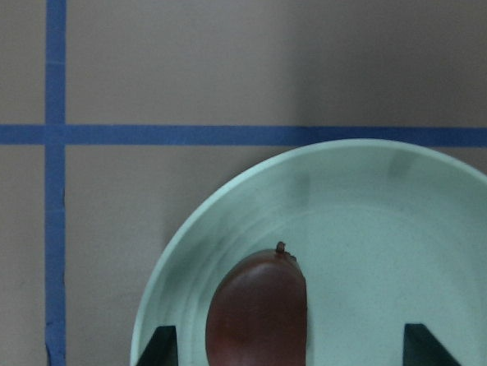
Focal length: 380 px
how far do my fingers have to go to hit the plate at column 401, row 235, each way
Reply in plain English.
The TCP reaches the plate after a tool-frame translation of 58 millimeters right, 36 millimeters up and 29 millimeters forward.
